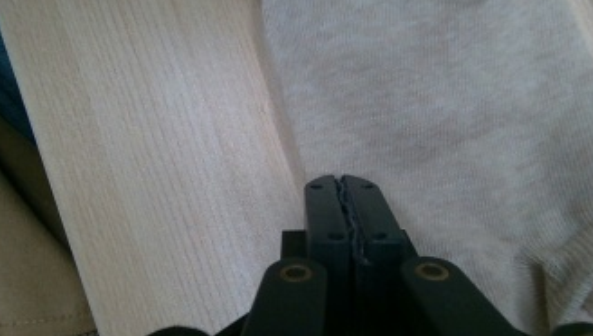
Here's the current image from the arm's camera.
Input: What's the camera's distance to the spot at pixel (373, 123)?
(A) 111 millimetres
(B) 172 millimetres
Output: A
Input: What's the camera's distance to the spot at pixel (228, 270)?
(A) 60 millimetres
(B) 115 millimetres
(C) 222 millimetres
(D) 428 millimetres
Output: B
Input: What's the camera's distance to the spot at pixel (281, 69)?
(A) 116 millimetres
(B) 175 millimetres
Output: A
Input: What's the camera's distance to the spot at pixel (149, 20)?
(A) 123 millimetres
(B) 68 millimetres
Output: A
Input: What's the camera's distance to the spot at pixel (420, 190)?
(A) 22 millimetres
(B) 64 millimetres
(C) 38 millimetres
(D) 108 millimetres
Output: D
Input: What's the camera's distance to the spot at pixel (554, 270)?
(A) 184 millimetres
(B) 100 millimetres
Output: B
